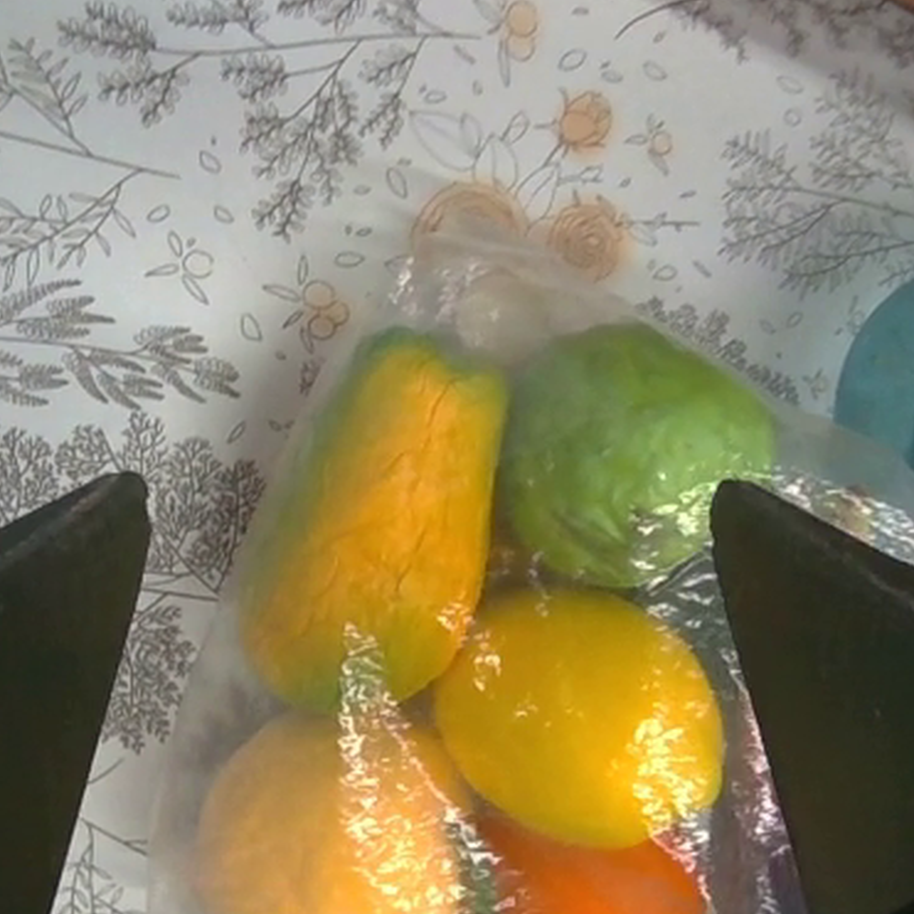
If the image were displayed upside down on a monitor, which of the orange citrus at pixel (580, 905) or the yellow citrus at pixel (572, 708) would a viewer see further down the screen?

The yellow citrus.

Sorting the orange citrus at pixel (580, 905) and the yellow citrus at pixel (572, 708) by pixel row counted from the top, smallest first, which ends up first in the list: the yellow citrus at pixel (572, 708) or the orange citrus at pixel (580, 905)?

The yellow citrus.

